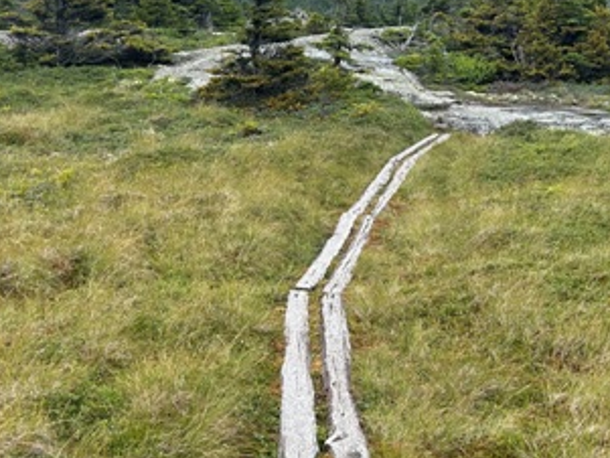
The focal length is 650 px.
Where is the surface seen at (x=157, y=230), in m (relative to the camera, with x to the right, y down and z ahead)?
(-2.57, -0.02, 11.56)

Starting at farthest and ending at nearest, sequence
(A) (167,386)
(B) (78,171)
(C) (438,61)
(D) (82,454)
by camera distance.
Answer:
(C) (438,61), (B) (78,171), (A) (167,386), (D) (82,454)

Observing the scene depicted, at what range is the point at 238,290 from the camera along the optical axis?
9470 millimetres

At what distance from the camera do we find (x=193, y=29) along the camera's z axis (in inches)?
2006

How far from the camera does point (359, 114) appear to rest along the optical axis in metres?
26.0

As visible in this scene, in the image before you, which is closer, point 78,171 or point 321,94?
point 78,171

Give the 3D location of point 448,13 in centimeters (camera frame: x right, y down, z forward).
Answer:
(1447, -2167, 6284)

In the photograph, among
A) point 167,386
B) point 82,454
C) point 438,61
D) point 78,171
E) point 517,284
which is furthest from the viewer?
point 438,61

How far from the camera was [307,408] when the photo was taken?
22.2 feet

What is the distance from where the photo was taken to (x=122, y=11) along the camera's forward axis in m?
49.5

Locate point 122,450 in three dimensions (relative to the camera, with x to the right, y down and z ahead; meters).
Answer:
(-1.49, 1.80, 5.69)

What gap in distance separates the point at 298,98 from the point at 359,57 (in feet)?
55.0

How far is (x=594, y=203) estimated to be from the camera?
43.2 ft

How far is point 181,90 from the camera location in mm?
30293

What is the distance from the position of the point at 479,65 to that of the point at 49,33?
2615 centimetres

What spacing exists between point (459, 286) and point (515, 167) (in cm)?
922

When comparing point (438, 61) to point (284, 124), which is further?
point (438, 61)

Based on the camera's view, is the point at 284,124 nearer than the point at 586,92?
Yes

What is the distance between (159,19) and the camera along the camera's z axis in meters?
50.2

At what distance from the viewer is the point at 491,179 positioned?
55.8 feet

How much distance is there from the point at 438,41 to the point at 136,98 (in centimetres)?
2859

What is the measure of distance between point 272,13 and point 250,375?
23.5 metres

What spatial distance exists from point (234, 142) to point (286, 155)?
3.08 m
